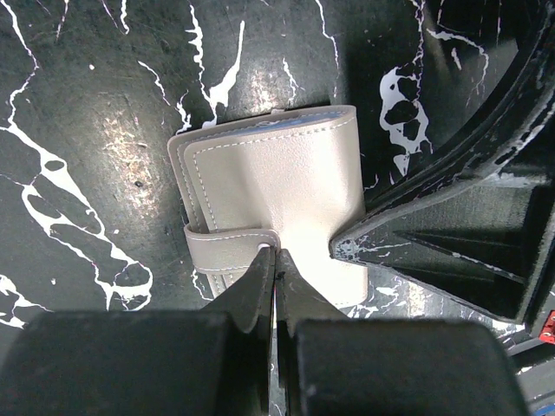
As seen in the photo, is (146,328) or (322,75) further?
(322,75)

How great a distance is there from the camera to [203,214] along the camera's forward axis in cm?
15.3

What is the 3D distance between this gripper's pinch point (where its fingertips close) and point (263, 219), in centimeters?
1.6

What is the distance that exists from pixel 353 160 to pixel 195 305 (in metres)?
0.111

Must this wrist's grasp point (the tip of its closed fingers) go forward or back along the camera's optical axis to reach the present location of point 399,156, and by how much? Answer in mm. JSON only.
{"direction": "forward", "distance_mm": 24}

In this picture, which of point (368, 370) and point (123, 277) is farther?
point (123, 277)

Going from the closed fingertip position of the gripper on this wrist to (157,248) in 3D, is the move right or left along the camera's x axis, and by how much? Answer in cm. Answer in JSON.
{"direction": "left", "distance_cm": 5.7}

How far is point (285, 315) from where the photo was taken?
76 mm

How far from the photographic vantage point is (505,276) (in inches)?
4.95

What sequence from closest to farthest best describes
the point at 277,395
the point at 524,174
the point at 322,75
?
the point at 277,395 < the point at 524,174 < the point at 322,75

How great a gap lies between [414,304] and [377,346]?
0.671 ft

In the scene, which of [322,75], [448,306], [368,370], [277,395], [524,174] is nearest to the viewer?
[368,370]

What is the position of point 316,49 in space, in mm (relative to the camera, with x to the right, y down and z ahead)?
(16, -70, 146)

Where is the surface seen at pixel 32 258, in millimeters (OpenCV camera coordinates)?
(-112, 22, 153)

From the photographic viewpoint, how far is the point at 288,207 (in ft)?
0.489

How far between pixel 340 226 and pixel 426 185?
0.150 ft

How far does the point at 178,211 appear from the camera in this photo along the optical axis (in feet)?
0.523

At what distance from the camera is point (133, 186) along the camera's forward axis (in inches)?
5.93

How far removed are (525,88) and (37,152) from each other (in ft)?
0.570

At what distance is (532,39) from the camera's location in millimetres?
102

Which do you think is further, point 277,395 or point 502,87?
point 502,87

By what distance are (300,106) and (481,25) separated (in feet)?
0.310

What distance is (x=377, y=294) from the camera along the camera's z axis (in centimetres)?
20.5

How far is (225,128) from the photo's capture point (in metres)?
0.148

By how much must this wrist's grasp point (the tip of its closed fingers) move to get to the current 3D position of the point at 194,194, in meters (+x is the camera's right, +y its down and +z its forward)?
(-0.035, -0.027, 0.000)

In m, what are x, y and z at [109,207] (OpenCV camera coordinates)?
(-0.076, -0.002, 0.152)

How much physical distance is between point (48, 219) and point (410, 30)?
7.18 inches
